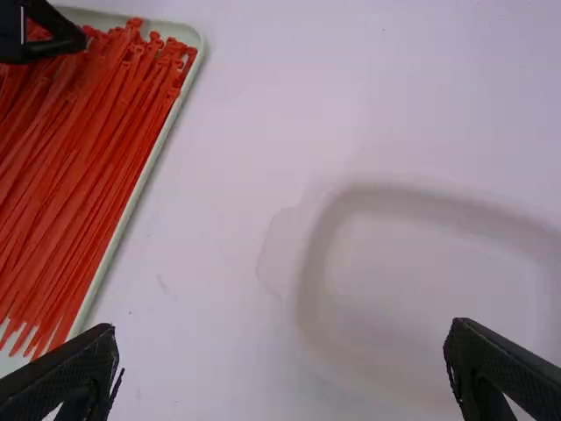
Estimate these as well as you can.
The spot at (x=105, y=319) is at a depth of 10.8 in.
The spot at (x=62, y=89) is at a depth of 13.6 in.
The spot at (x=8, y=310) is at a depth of 11.1 in.
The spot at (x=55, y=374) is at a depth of 2.7 in.
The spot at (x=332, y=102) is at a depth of 12.4 in.
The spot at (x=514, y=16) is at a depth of 12.7 in.
